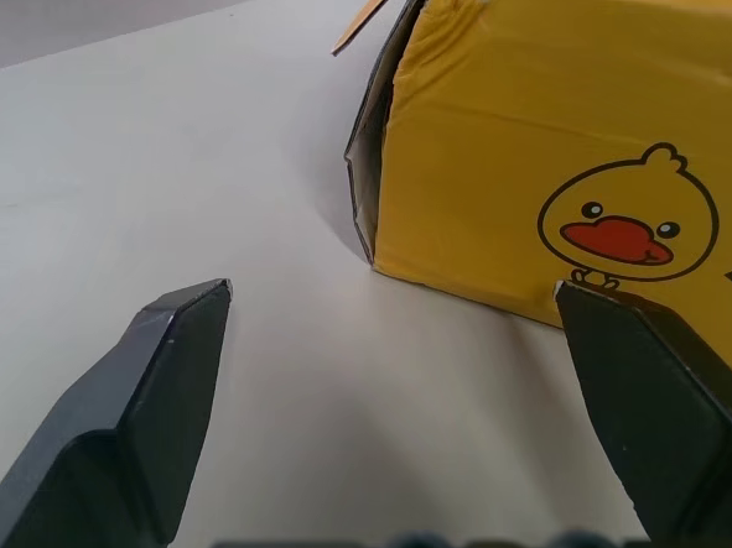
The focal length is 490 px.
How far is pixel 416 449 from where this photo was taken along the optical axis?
0.338 feet

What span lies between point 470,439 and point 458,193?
0.173 ft

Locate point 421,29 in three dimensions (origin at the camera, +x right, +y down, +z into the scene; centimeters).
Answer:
(0.9, -4.1, 8.1)

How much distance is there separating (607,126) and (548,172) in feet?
0.043

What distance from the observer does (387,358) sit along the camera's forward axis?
117mm

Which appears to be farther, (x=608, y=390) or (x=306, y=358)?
(x=306, y=358)

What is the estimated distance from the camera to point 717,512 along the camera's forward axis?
6.2 cm

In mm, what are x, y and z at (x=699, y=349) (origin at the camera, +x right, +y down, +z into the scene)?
(48, 11, 71)

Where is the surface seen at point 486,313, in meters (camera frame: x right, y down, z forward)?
(0.031, 0.010, 0.126)

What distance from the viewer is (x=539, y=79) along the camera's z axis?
8.1cm

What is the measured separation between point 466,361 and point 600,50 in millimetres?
71

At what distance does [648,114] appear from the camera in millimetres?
80

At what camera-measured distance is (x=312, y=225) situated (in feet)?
0.459

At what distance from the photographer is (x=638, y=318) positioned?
7.7 cm

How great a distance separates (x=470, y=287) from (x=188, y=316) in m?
0.070

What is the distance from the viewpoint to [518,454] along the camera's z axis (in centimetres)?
10.3

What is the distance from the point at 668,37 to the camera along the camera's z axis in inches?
2.80

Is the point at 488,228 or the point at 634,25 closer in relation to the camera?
the point at 634,25

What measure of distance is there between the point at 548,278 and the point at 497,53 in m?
0.052

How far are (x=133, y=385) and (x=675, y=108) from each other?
0.091 metres
